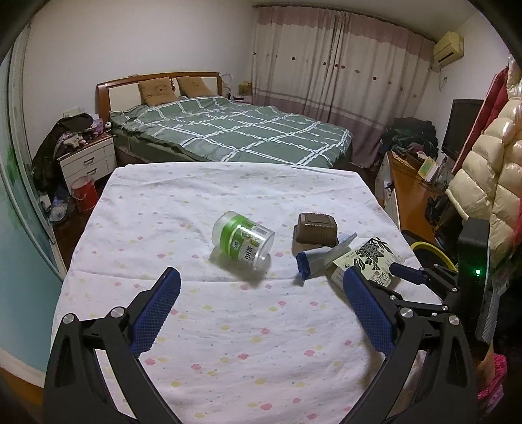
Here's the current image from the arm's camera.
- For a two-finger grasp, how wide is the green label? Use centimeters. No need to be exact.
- Roughly 5 cm.
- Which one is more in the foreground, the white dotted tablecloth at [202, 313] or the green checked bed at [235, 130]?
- The white dotted tablecloth.
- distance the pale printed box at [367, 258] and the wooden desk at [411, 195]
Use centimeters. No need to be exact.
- Roughly 108 cm.
